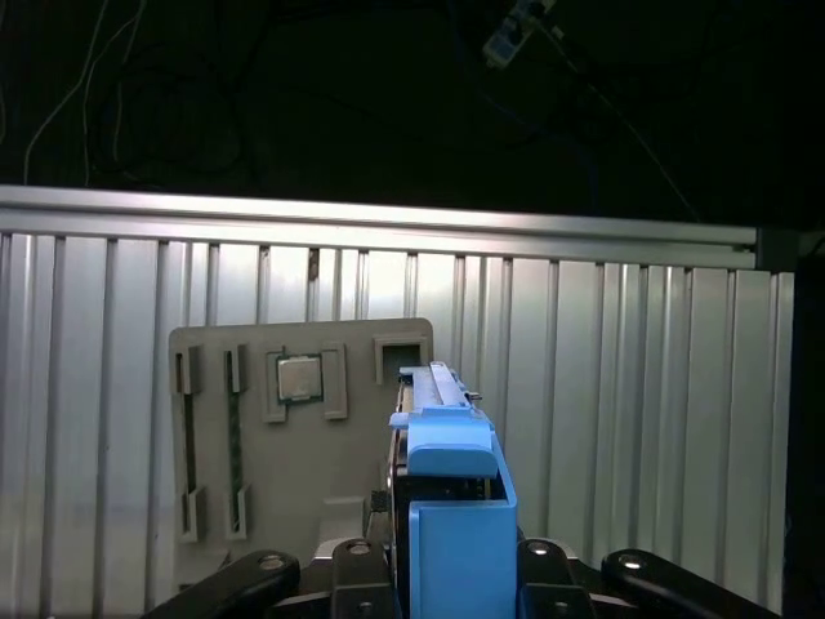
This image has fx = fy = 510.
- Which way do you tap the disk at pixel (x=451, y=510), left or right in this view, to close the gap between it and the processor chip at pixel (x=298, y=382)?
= left
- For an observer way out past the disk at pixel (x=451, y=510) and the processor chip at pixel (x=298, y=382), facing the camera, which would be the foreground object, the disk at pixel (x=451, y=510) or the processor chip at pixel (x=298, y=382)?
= the processor chip
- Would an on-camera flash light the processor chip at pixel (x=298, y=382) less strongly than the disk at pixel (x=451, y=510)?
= yes
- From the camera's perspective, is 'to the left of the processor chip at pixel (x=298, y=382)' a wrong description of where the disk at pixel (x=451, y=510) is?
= yes
